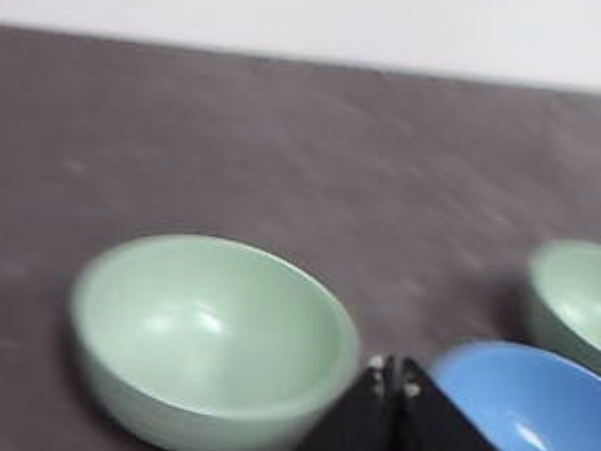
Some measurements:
Prompt: Check if the surface at (138, 49) is closer to camera than the blue bowl. Reply YES or NO.
Response: NO

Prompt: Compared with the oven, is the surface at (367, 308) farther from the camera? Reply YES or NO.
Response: The camera can't see the oven from here.

